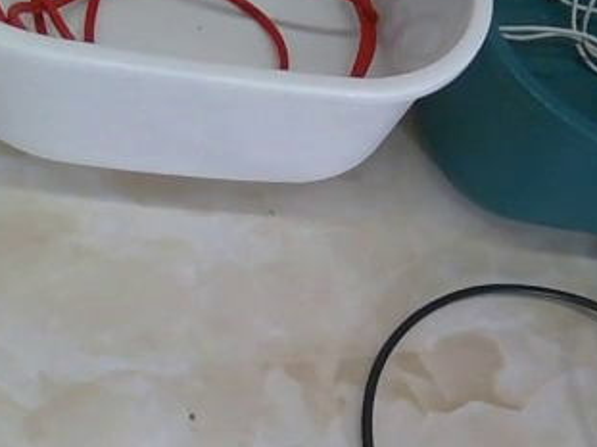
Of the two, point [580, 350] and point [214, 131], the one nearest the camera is point [214, 131].
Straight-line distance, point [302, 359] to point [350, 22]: 5.3 inches.
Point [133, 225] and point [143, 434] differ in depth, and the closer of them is point [143, 434].
